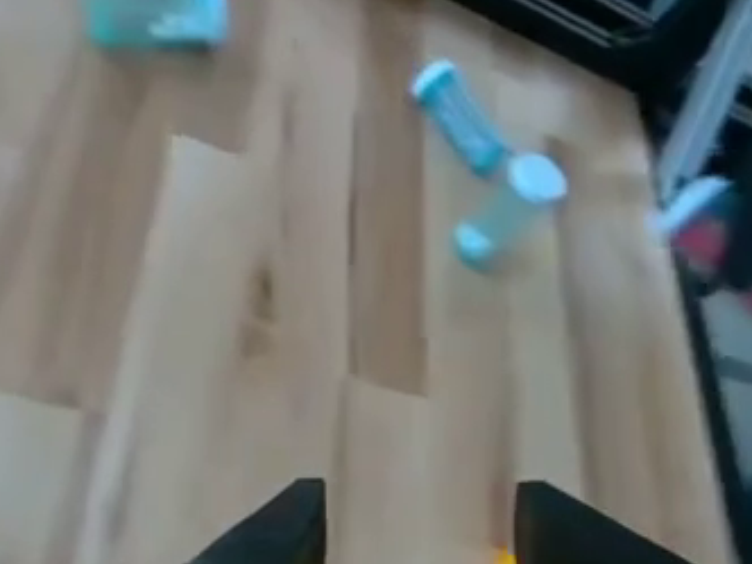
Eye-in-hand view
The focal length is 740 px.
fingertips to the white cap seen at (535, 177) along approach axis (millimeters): 253
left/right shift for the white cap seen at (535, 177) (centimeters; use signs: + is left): -6.6
